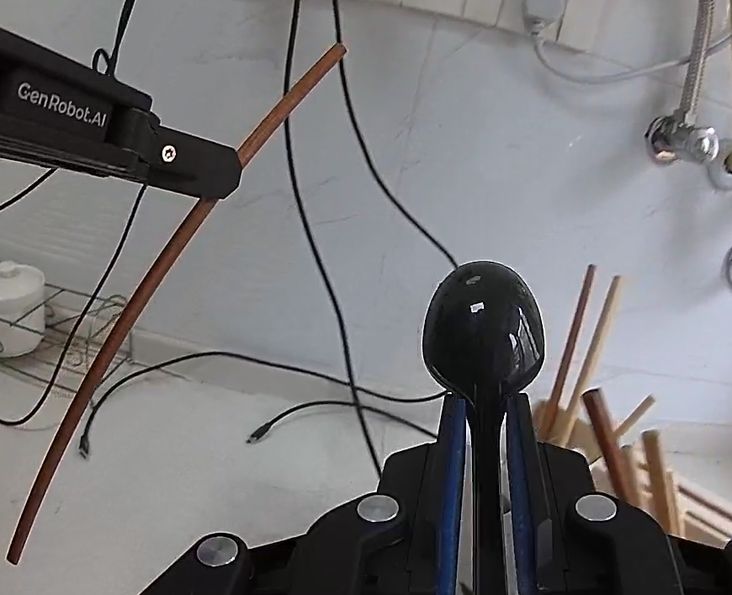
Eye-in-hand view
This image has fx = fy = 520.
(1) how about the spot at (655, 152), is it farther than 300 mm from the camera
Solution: Yes
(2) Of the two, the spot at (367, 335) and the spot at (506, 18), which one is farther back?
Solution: The spot at (367, 335)
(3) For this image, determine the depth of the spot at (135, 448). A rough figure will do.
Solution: About 430 mm
